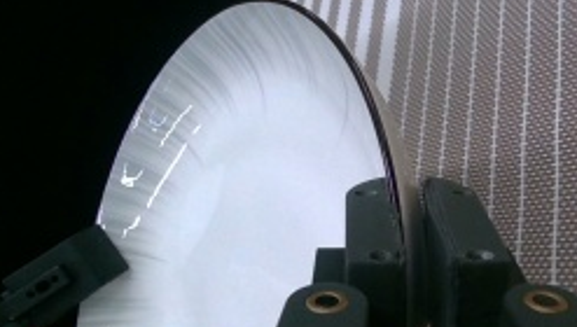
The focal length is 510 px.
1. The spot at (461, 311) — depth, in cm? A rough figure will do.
7 centimeters.
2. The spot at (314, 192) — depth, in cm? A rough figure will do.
17 centimeters.
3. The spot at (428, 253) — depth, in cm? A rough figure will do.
9 centimeters.
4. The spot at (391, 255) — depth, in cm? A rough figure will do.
8 centimeters.
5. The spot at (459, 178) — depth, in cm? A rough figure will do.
19 centimeters.
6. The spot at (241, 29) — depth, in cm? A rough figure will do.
18 centimeters.
